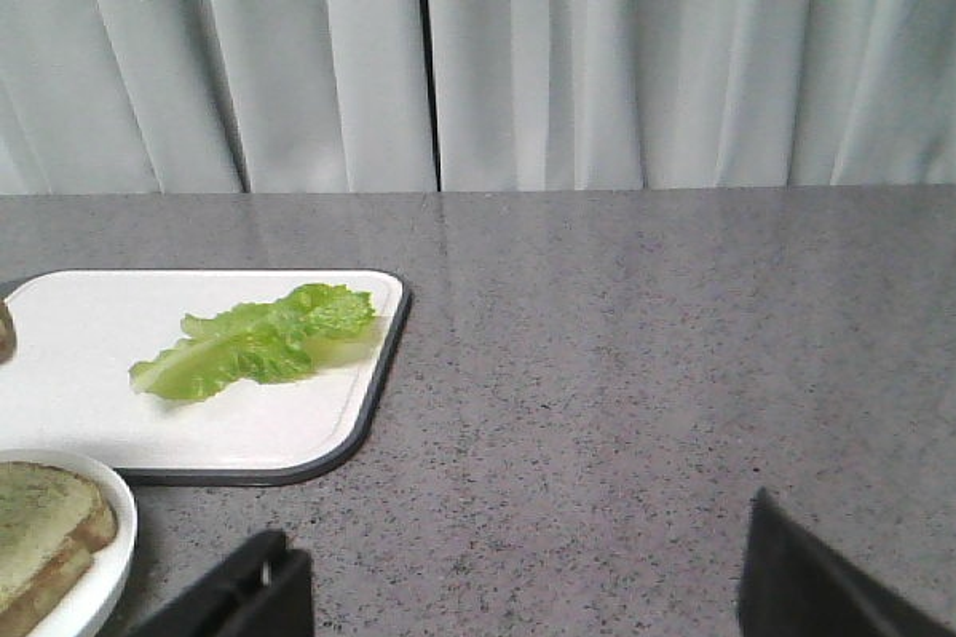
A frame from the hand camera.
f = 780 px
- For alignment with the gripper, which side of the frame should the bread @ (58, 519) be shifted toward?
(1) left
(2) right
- 2
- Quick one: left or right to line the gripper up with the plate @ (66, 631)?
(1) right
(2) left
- 2
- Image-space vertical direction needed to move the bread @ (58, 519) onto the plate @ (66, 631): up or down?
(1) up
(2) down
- 2
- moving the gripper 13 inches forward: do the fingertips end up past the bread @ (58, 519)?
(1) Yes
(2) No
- 1
